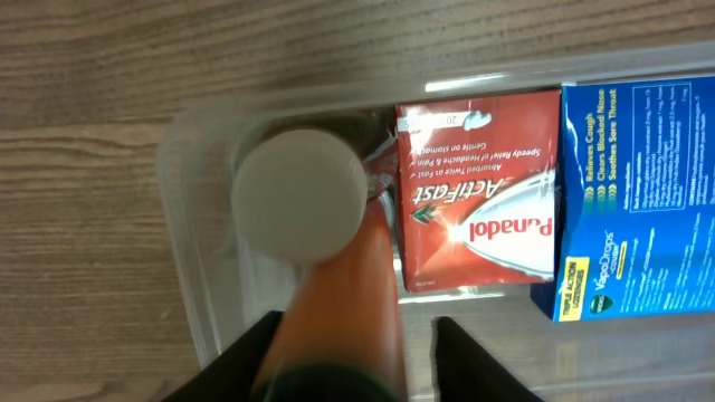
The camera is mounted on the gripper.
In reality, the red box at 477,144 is 2.7 in wide.
